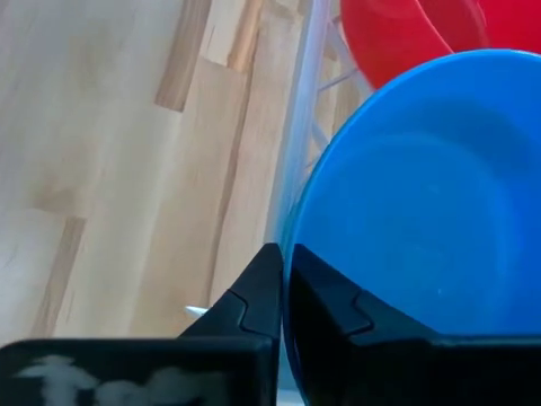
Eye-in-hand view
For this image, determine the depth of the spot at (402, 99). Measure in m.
0.108 metres
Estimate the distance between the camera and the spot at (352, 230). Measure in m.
0.134 metres
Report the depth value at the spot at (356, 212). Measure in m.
0.133 metres
